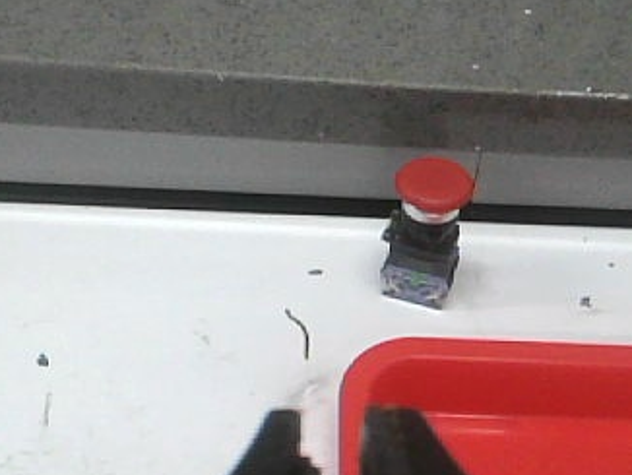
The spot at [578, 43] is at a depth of 51.9 cm.
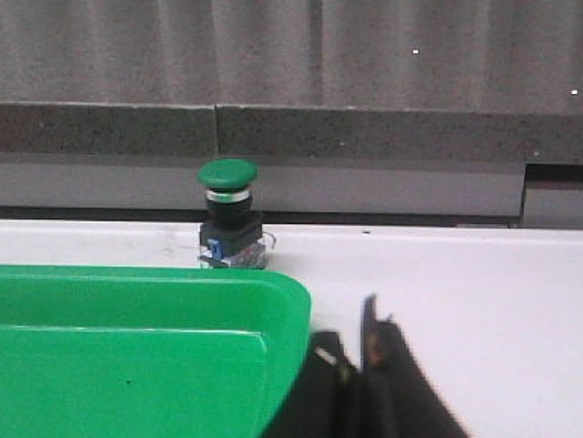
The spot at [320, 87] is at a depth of 56.3 cm.
